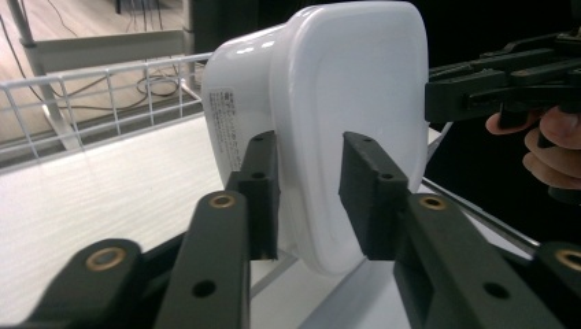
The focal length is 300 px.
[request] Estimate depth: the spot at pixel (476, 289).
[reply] 5.2 cm
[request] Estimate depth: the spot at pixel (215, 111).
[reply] 16.8 cm
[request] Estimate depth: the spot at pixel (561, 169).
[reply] 21.5 cm
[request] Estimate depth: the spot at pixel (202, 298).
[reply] 4.9 cm
